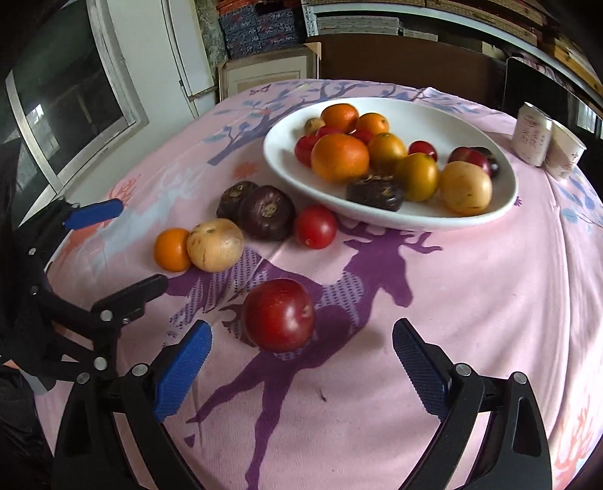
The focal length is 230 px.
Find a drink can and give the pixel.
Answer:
[531, 136]

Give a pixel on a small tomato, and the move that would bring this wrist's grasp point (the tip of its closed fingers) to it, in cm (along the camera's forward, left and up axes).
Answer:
[315,225], offset (1.5, -0.7, 5.6)

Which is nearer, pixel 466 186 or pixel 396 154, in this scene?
pixel 466 186

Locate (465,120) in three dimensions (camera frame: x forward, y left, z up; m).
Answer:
(0.275, -0.280, 0.236)

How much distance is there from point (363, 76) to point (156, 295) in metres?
1.164

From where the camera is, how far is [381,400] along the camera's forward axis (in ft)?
0.330

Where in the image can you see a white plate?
(501, 210)

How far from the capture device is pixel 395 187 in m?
0.138

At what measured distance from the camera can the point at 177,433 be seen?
9.6 centimetres

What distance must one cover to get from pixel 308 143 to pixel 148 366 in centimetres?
20.0

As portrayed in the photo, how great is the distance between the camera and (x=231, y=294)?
0.154 metres

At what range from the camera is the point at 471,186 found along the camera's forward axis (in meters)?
0.125

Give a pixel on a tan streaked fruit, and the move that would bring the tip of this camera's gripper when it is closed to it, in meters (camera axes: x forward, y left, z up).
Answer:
[215, 245], offset (0.011, 0.057, 0.044)

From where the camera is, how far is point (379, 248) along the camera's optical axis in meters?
0.154

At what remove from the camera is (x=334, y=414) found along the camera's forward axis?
10.1 centimetres

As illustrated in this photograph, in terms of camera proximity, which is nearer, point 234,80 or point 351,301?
point 351,301

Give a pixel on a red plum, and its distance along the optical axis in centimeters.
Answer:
(279, 314), 10.6 centimeters

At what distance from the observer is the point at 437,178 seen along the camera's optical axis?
0.465 ft

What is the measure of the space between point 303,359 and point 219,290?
0.077 m

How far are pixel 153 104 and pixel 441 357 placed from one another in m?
1.435

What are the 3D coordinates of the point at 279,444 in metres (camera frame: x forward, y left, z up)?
(0.093, 0.012, -0.099)

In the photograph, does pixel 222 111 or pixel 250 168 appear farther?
pixel 222 111

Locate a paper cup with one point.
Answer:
(565,156)
